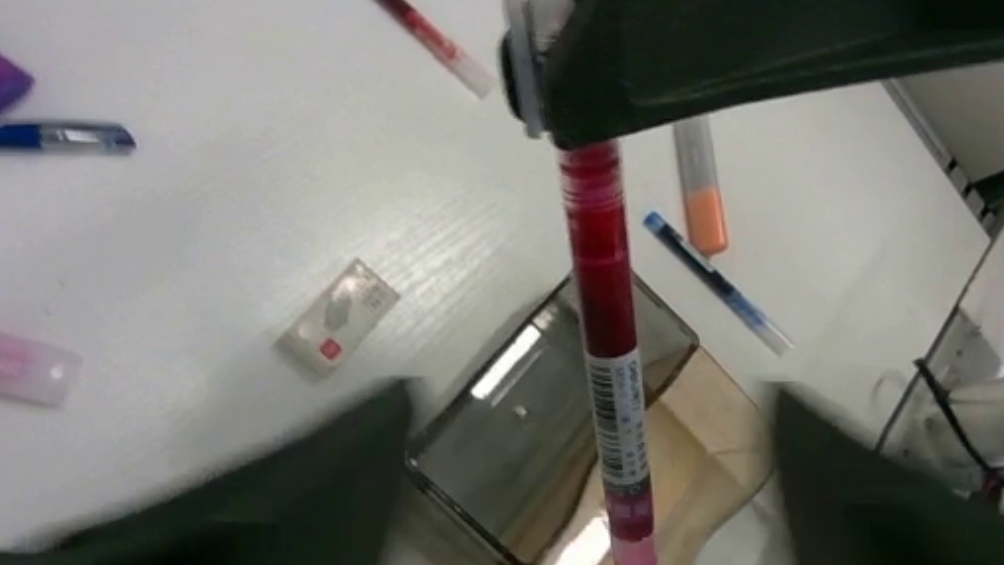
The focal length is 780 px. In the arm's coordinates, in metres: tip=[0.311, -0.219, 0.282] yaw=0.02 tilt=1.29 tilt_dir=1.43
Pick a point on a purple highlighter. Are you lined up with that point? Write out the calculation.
Purple highlighter: pixel (2, 81)
Where the gripper would land if lowered straight down: (583, 397)
Offset right in the picture ≈ -0.165 m
Offset up in the picture ≈ 0.179 m
Picture right, in the arm's axes = (cos(yaw), sin(yaw)) = (cos(0.02), sin(0.02)) = (1.000, 0.020)
Picture up, in the arm's axes = (-sin(yaw), cos(yaw)) = (-0.020, 1.000)
Move = offset right × picture right + offset up × picture up = -0.165 × (1.000, 0.020) + 0.179 × (-0.020, 1.000) = (-0.169, 0.176) m
Goal = tip + move = (0.311, -0.219) + (-0.169, 0.176) = (0.142, -0.043) m
Length of the move = √((-0.169)² + 0.176²) = 0.244 m
Lined up (within 0.02 m)? 0.244 ≥ 0.02, so no
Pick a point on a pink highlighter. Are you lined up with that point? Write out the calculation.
Pink highlighter: pixel (28, 370)
Where the gripper would land if lowered straight down: (583, 397)
Offset right in the picture ≈ -0.130 m
Offset up in the picture ≈ 0.056 m
Picture right, in the arm's axes = (cos(yaw), sin(yaw)) = (cos(0.02), sin(0.02)) = (1.000, 0.020)
Picture up, in the arm's axes = (-sin(yaw), cos(yaw)) = (-0.020, 1.000)
Move = offset right × picture right + offset up × picture up = -0.130 × (1.000, 0.020) + 0.056 × (-0.020, 1.000) = (-0.131, 0.053) m
Goal = tip + move = (0.311, -0.219) + (-0.131, 0.053) = (0.180, -0.166) m
Length of the move = √((-0.131)² + 0.053²) = 0.141 m
Lined up (within 0.02 m)? 0.141 ≥ 0.02, so no
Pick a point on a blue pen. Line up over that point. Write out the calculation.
Blue pen: pixel (657, 226)
Where the gripper would land if lowered straight down: (583, 397)
Offset right in the picture ≈ 0.186 m
Offset up in the picture ≈ 0.202 m
Picture right, in the arm's axes = (cos(yaw), sin(yaw)) = (cos(0.02), sin(0.02)) = (1.000, 0.020)
Picture up, in the arm's axes = (-sin(yaw), cos(yaw)) = (-0.020, 1.000)
Move = offset right × picture right + offset up × picture up = 0.186 × (1.000, 0.020) + 0.202 × (-0.020, 1.000) = (0.182, 0.206) m
Goal = tip + move = (0.311, -0.219) + (0.182, 0.206) = (0.493, -0.013) m
Length of the move = √(0.182² + 0.206²) = 0.275 m
Lined up to begin with (within 0.02 m)? 0.275 ≥ 0.02, so no
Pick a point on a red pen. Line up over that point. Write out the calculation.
Red pen: pixel (445, 52)
Where the gripper would land if lowered straight down: (583, 397)
Offset right in the picture ≈ 0.031 m (measured parallel to the ground, though from here the point appears left of the landing spot)
Offset up in the picture ≈ 0.279 m
Picture right, in the arm's axes = (cos(yaw), sin(yaw)) = (cos(0.02), sin(0.02)) = (1.000, 0.020)
Picture up, in the arm's axes = (-sin(yaw), cos(yaw)) = (-0.020, 1.000)
Move = offset right × picture right + offset up × picture up = 0.031 × (1.000, 0.020) + 0.279 × (-0.020, 1.000) = (0.025, 0.280) m
Goal = tip + move = (0.311, -0.219) + (0.025, 0.280) = (0.336, 0.061) m
Length of the move = √(0.025² + 0.280²) = 0.281 m
Lined up to begin with (within 0.02 m)? 0.281 ≥ 0.02, so no
